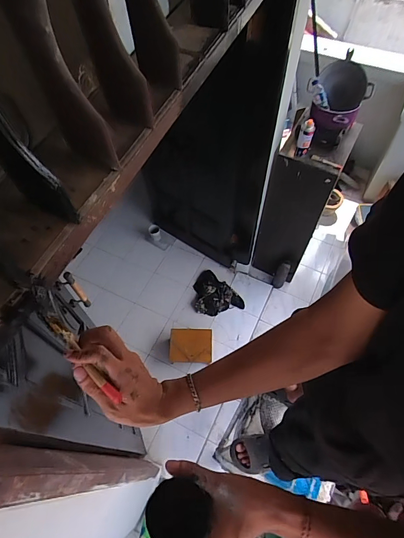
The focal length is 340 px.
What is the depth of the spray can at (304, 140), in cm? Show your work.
Endpoints: (310, 118), (299, 157)
Physical size ≈ 18.1 cm
Apparent size = √((310 - 299)² + (157 - 118)²) = 41 px
Depth = focal length × physical size / apparent size = 340 × 18.1 / 41 = 150.1 cm
